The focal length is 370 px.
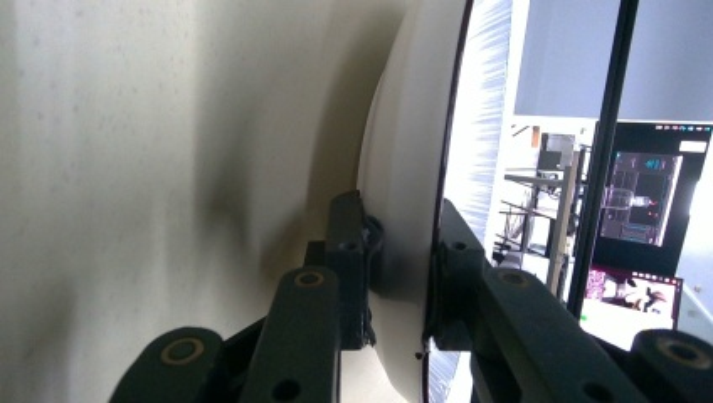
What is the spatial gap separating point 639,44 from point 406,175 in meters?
1.84

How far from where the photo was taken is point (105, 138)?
0.08 meters

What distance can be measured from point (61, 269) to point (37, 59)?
1.59 inches

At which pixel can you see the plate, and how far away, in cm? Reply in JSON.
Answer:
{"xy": [404, 143], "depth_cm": 7.9}

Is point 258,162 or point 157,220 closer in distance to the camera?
point 157,220

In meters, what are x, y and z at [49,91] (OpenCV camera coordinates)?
(-0.056, -0.020, 0.067)

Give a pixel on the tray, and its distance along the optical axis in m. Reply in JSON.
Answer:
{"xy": [404, 167], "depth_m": 0.079}

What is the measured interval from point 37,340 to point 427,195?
0.276ft

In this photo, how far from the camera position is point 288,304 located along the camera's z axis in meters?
0.06

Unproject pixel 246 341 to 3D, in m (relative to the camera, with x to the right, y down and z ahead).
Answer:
(-0.020, 0.026, 0.067)

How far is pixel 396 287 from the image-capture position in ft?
0.27

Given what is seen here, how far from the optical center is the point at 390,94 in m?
0.08

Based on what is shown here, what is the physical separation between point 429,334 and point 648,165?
1787 mm

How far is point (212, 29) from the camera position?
92 millimetres

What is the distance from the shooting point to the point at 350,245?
7.6 cm

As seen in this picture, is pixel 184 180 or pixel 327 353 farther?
pixel 184 180

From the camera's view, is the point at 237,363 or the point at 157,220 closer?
the point at 237,363

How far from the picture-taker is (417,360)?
0.09m

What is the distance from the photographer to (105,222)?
3.11 inches
